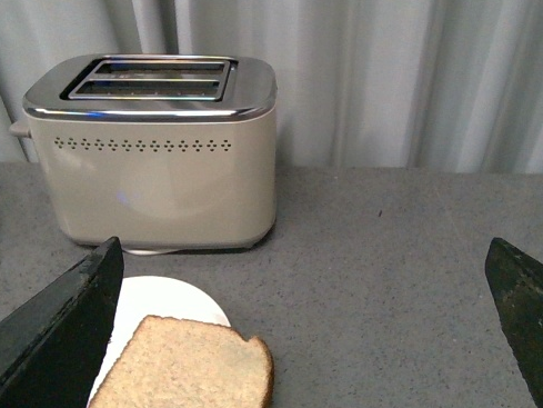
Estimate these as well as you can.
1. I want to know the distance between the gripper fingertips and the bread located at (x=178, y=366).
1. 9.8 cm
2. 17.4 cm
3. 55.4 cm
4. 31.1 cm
4.
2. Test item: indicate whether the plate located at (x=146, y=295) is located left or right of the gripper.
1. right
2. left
2.
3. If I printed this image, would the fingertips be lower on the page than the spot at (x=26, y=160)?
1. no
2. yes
2.
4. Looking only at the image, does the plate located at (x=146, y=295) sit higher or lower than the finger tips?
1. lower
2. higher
1.
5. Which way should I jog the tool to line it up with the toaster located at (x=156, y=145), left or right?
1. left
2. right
1.
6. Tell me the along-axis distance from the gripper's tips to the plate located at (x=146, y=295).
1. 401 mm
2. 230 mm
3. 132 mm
2.
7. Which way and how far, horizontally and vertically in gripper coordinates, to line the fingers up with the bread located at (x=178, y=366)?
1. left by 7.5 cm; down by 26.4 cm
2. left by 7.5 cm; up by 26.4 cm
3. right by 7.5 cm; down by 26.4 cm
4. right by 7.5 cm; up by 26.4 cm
1.
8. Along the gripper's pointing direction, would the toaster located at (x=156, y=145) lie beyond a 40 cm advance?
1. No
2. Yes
1.
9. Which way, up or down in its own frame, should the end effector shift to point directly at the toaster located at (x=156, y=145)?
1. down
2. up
1.
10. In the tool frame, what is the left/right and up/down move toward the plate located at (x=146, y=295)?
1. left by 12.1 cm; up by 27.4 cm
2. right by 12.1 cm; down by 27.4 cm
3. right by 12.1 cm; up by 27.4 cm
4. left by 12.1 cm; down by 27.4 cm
4.
